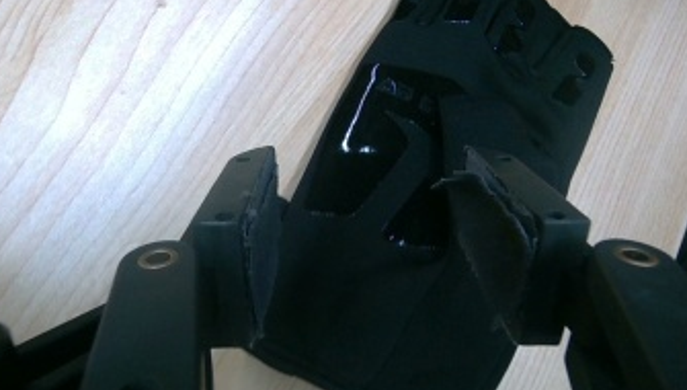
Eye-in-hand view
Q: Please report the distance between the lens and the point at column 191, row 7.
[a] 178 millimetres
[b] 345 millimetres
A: [a]
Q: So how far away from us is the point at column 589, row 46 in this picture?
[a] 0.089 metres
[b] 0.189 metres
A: [b]
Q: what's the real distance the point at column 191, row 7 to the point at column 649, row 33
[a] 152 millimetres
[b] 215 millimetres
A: [b]
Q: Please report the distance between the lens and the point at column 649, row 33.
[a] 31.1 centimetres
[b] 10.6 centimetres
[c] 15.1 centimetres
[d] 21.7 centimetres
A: [d]
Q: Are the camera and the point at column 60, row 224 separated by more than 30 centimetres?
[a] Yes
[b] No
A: [b]
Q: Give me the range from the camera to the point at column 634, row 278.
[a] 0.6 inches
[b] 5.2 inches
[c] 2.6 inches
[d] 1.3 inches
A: [c]
